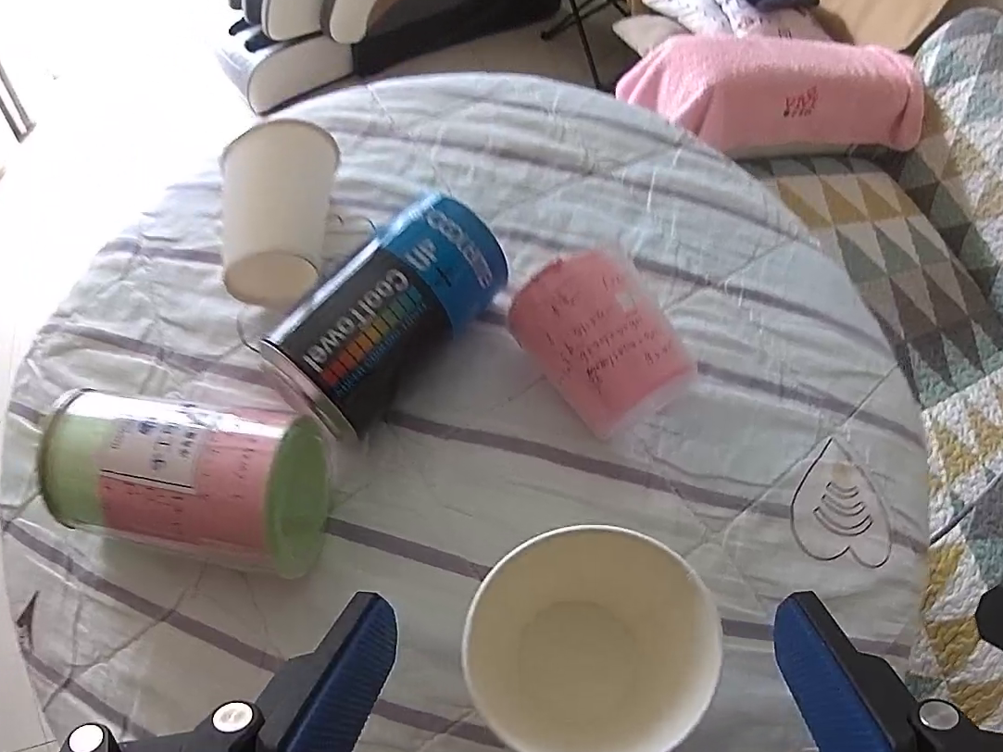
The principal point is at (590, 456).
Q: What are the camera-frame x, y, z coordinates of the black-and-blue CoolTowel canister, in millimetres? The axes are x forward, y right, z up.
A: (222, -78, 54)
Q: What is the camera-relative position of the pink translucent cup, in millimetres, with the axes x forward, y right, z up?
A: (231, 8, 42)
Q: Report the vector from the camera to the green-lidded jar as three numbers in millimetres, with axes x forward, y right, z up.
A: (174, -143, -13)
